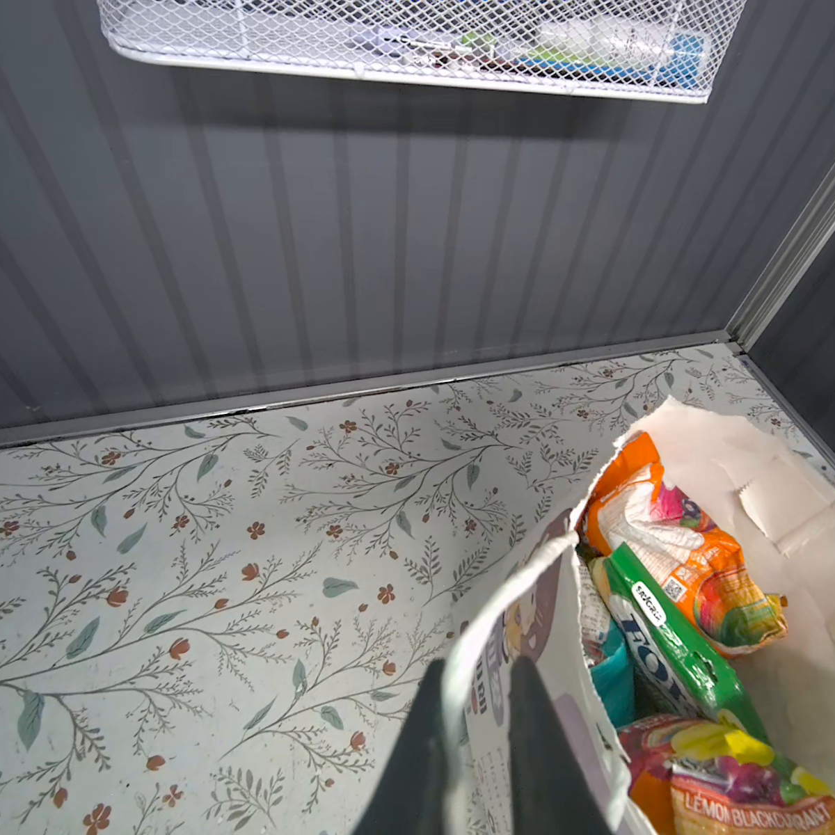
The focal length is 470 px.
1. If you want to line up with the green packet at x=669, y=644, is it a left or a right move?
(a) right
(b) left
a
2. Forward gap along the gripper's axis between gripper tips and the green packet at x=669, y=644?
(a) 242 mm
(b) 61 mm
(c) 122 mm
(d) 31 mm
c
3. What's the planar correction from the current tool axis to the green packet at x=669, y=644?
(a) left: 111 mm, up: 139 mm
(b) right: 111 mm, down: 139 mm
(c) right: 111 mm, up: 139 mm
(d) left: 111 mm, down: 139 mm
b
